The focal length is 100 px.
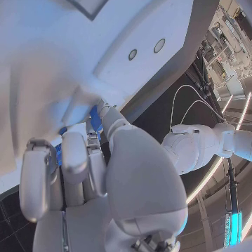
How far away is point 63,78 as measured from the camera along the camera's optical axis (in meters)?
0.068

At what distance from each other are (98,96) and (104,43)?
6.1 cm

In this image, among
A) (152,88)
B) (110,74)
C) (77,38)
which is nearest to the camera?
(77,38)

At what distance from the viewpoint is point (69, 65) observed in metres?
0.064

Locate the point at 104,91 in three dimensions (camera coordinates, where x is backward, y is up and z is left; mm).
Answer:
(-127, 39, 29)

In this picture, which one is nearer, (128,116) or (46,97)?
(46,97)

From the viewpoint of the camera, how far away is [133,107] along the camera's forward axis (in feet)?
1.141

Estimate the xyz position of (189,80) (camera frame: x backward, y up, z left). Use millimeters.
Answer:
(-578, 268, -454)

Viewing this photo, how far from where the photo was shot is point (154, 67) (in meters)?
0.175

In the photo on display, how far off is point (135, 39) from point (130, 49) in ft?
0.035

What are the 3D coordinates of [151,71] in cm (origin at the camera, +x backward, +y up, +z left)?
(-18.8, 9.2, -5.6)

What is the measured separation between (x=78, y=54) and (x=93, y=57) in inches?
0.63

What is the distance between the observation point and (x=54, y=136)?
0.115 m

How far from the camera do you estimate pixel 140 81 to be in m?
0.185

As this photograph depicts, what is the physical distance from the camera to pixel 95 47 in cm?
7.0

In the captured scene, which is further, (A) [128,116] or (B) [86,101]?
(A) [128,116]

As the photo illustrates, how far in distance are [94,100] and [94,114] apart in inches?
0.61

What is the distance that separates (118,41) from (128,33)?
0.012 metres

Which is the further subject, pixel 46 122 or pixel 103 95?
pixel 103 95

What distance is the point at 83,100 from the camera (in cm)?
10.5

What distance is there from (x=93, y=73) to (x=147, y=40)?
2.72 inches

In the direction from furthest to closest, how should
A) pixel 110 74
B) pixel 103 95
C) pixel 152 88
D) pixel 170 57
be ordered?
pixel 152 88 > pixel 170 57 > pixel 103 95 > pixel 110 74

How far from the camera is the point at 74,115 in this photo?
0.110m
